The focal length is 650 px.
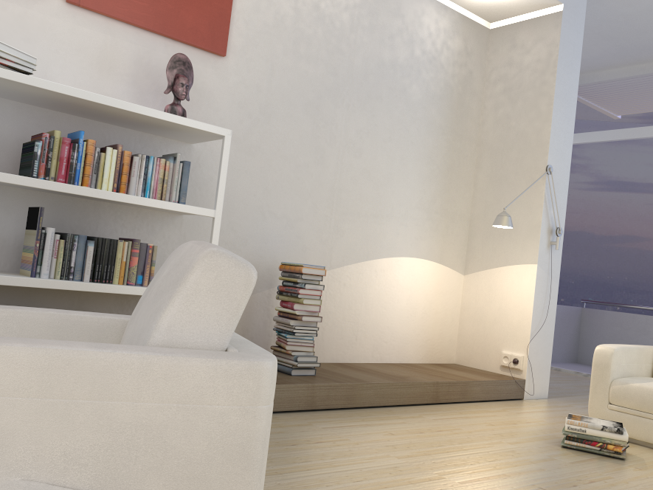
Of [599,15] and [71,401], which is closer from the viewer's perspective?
[71,401]

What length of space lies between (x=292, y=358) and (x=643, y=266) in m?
9.00

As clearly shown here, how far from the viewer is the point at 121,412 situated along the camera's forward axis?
57.7 inches

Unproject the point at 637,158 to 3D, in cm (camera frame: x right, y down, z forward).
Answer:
(530, -148, 1129)

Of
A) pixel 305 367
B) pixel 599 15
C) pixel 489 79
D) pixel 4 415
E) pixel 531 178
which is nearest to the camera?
pixel 4 415

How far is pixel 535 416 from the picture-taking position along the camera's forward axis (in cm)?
457

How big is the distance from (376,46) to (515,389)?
2874mm

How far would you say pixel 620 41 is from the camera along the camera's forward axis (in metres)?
6.90

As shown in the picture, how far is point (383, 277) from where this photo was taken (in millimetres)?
5181

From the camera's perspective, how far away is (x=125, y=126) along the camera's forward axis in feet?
12.2

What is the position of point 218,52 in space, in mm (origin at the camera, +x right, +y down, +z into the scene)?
(-678, -1210, 4100)

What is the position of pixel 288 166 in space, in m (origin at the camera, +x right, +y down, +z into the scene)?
(-0.27, -0.55, 4.53)

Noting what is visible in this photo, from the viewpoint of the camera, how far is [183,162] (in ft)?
11.8

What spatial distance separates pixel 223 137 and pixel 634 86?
20.4 feet

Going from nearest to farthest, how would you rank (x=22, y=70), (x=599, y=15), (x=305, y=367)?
(x=22, y=70) < (x=305, y=367) < (x=599, y=15)

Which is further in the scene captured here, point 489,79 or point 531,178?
point 489,79

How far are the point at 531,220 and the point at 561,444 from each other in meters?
2.18

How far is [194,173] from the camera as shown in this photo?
13.3ft

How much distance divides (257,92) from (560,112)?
2.62m

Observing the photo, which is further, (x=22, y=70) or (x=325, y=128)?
(x=325, y=128)

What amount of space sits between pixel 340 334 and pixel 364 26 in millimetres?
2327

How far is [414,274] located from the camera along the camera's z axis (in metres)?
5.42

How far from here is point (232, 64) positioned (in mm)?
4214
